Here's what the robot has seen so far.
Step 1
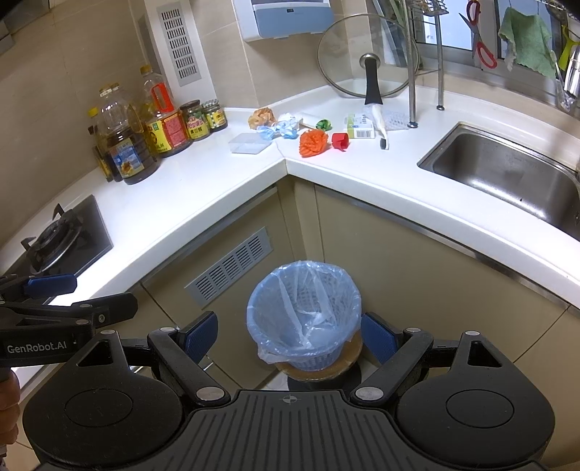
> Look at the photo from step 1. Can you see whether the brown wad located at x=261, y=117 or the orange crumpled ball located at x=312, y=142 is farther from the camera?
brown wad
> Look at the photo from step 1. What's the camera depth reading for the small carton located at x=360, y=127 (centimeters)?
55.1
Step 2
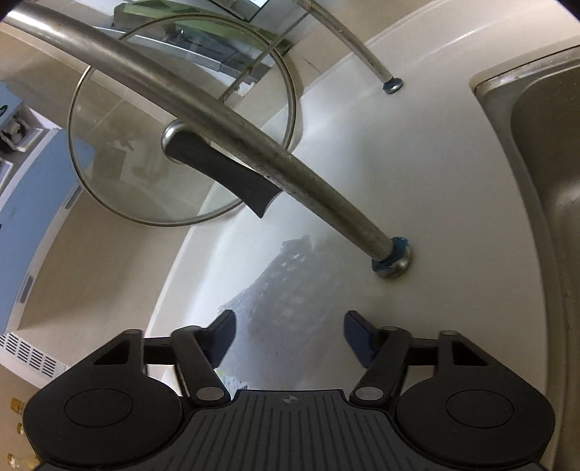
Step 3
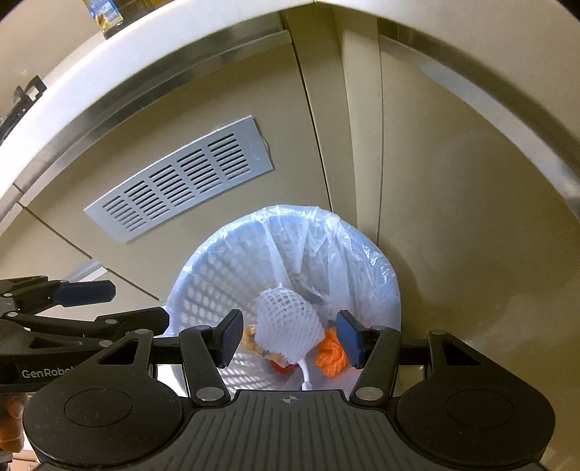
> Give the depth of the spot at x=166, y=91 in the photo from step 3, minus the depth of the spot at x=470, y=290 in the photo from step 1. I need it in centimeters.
-19.3
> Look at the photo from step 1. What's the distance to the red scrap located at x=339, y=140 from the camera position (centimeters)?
51.1
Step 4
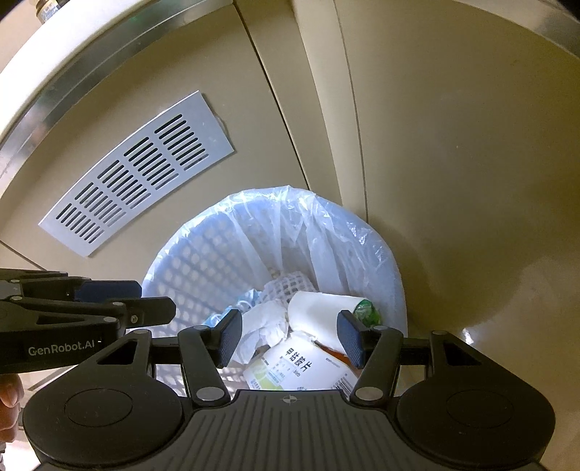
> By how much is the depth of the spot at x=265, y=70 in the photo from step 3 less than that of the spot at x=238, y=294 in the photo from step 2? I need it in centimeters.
11.1
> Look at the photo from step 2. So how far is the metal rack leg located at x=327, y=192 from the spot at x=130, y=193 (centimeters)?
39.3
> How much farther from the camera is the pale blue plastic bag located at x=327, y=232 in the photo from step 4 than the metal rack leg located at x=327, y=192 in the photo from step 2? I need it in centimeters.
10.1
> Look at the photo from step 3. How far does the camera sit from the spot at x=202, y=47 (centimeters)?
16.4
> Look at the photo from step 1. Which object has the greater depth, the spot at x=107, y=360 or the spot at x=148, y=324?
spot at x=148, y=324
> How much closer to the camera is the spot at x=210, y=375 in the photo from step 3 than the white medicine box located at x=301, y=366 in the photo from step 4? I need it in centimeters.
14.8
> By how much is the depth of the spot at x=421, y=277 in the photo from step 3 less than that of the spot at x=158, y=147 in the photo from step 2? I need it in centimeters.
18.9
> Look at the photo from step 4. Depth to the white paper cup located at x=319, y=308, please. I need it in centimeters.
22.7
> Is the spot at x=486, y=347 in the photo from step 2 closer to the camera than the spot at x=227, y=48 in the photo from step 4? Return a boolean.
True
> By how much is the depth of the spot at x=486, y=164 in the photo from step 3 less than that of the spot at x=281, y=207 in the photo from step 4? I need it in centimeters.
13.5
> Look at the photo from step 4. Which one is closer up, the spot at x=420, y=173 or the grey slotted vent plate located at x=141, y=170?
spot at x=420, y=173
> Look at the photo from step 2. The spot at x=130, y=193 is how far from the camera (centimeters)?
39.3
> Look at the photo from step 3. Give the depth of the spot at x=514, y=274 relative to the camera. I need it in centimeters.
11.1
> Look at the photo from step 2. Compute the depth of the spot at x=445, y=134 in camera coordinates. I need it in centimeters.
17.7
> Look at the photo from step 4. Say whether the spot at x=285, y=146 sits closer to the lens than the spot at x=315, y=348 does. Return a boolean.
False
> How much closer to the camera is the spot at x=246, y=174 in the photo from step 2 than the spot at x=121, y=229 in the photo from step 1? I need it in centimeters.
15.4
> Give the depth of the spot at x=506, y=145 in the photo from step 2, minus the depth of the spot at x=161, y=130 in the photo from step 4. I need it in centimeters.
-7.2
